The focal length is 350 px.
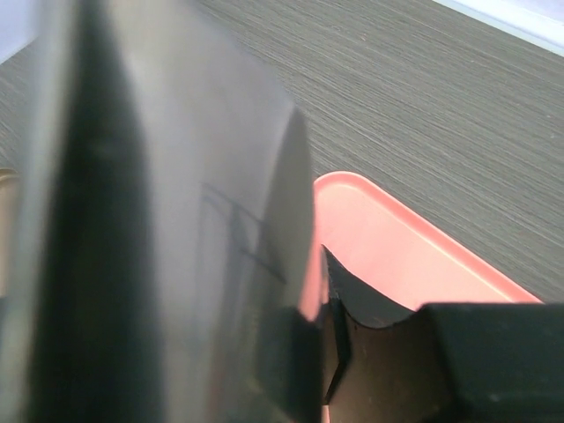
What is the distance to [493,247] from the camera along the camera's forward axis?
0.286 metres

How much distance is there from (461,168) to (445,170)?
0.015 m

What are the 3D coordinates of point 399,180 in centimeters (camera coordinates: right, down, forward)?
(10.6, -2.8, 31.3)

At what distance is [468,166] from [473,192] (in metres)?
0.027

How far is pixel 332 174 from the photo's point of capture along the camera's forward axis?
11.95 inches

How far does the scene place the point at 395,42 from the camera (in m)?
0.382

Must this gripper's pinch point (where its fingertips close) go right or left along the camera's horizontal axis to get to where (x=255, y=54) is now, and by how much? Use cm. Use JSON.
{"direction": "left", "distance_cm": 2.8}

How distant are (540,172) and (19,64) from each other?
0.552 m

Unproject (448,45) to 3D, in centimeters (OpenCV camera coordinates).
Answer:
(18.2, -18.3, 37.8)

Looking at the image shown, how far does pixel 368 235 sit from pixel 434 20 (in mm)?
282

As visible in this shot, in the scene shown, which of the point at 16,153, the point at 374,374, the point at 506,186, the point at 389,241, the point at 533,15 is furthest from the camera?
the point at 533,15

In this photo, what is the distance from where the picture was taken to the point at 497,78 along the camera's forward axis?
0.357 m

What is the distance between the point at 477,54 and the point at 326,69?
16.6 centimetres

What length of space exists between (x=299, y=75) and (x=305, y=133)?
0.075 m

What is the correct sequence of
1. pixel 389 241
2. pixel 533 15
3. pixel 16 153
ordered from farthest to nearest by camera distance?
pixel 533 15 > pixel 16 153 > pixel 389 241

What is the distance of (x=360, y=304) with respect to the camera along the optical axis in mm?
82

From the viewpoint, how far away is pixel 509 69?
0.362 meters

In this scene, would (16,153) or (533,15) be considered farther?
(533,15)

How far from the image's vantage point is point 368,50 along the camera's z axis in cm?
37.7

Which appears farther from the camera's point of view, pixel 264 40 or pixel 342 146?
pixel 264 40

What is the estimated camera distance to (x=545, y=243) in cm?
28.6

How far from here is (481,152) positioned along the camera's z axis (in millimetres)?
323

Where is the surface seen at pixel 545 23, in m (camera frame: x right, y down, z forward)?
(0.293, -0.210, 0.384)

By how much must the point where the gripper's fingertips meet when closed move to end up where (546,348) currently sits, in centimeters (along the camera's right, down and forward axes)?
(2.8, -0.5, -11.7)

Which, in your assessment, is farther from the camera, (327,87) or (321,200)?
(327,87)

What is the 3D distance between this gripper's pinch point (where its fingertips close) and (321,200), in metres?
0.159

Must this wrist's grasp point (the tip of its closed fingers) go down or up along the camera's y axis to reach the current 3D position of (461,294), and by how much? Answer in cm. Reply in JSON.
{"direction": "down", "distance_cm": 4.7}
